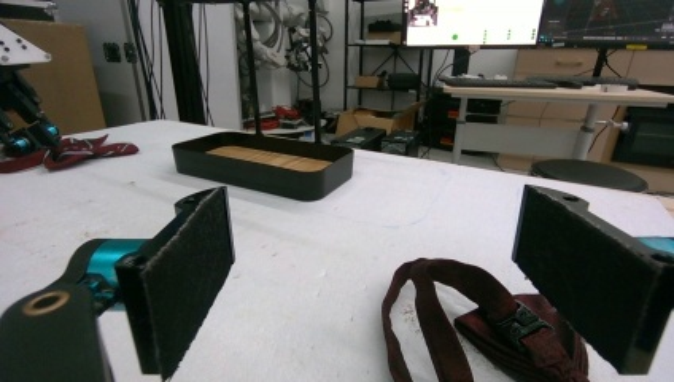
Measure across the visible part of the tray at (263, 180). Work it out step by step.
Real size ≈ 21.2 cm
Edge pixels: (172, 146), (349, 178)
Size in the image = √((349 - 172)² + (178 - 146)²) = 180 px
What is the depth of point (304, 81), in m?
3.372
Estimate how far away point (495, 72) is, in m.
2.788
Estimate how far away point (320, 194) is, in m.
0.330
